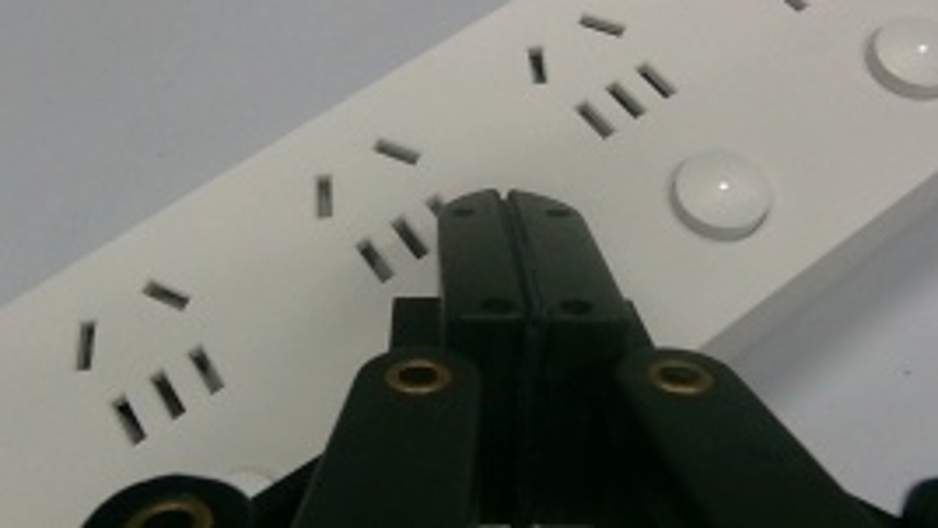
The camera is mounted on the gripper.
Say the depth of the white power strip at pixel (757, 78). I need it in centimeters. 12.2 centimeters
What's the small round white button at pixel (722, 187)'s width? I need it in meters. 0.014 meters
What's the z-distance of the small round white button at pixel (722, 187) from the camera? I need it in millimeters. 113 millimeters
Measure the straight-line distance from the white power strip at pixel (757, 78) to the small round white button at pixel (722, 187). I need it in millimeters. 23 millimeters
